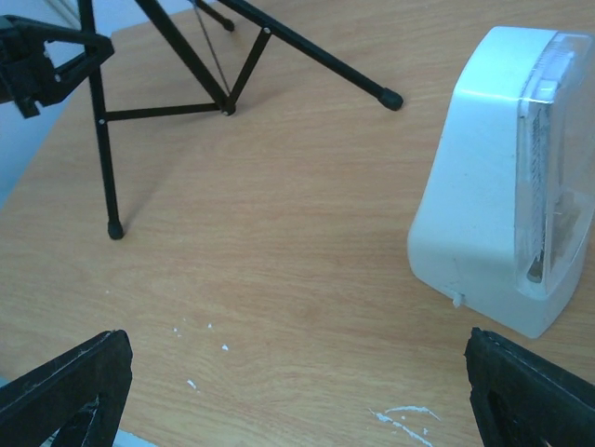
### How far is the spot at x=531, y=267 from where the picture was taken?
199 millimetres

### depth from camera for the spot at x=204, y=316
374 millimetres

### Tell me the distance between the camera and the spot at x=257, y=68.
539 millimetres

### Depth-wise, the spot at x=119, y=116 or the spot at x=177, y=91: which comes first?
The spot at x=119, y=116

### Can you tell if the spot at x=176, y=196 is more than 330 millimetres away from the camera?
Yep

